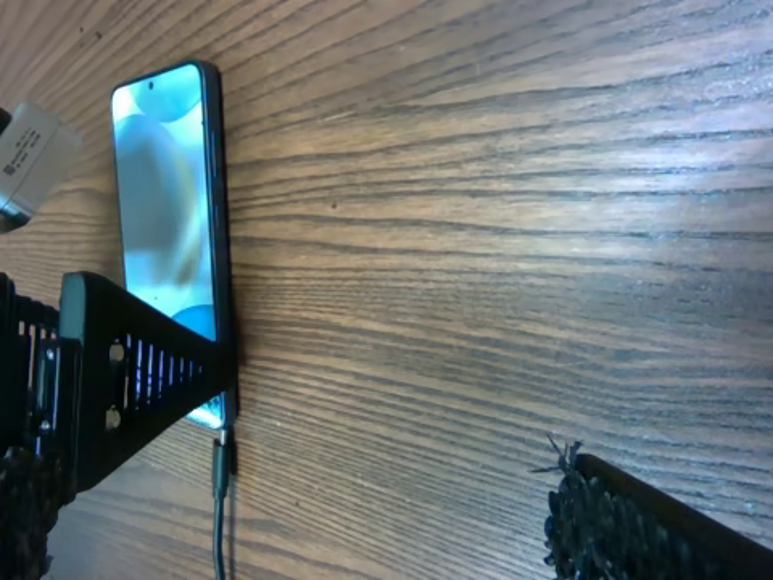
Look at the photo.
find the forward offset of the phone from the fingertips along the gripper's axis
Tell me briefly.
Something like 6.4 inches.
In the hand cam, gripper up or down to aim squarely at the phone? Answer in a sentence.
The gripper should go up.
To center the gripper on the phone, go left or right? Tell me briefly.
Hmm, left.
